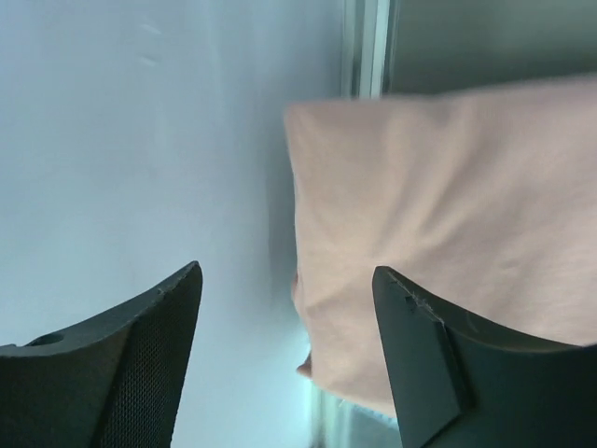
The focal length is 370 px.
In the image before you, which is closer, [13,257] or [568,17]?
[13,257]

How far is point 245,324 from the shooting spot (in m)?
0.299

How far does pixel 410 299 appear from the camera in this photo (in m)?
0.104

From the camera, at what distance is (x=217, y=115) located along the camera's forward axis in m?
0.209

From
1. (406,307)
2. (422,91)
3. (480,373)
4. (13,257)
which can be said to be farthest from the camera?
(422,91)

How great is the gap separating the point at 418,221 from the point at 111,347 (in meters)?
0.167

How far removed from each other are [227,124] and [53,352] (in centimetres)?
17.7

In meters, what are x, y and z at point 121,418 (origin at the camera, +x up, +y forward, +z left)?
(-0.041, 0.077, 0.038)

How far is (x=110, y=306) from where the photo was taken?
0.179m

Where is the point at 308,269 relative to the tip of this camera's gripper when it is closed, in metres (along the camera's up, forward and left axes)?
(-0.011, 0.097, -0.009)

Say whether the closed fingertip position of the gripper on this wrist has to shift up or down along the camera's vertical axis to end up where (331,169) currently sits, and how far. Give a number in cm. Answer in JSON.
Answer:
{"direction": "up", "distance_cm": 5.1}

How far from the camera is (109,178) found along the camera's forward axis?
16.2cm

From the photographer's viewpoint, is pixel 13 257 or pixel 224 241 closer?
pixel 13 257

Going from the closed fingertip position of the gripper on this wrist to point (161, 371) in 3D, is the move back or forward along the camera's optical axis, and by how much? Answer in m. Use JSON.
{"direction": "back", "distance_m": 0.049}

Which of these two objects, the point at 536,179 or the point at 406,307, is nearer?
the point at 406,307

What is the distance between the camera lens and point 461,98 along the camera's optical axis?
18.3 centimetres

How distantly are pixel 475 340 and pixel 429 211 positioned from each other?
0.436 feet

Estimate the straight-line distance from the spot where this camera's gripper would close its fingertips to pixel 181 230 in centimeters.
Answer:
8.8

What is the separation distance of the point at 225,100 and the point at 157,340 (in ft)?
0.505

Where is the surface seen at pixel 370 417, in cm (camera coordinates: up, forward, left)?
(-24.7, 46.8, -9.2)

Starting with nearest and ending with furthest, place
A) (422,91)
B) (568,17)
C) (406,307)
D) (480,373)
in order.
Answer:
(480,373) < (406,307) < (568,17) < (422,91)

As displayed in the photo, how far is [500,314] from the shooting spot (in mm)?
202

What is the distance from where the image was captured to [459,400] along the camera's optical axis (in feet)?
0.245

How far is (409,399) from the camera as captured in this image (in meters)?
0.106

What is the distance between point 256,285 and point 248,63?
6.54 inches

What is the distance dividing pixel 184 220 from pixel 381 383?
0.172m

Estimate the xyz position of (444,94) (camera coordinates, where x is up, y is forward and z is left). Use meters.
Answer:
(0.096, 0.265, -0.106)
